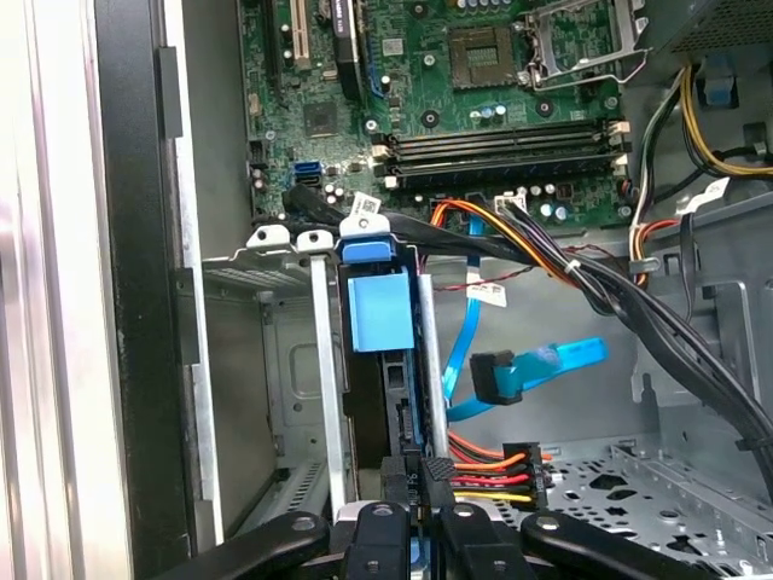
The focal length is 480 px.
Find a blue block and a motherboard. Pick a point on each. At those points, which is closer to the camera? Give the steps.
Blue block: pixel (379, 299), depth ≈ 16.7 cm
Motherboard: pixel (406, 103), depth ≈ 31.3 cm
Comparison: 16.7 < 31.3
Closer to the camera: blue block
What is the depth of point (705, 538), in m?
0.198
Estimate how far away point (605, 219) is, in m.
0.308
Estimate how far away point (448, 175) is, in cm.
28.4
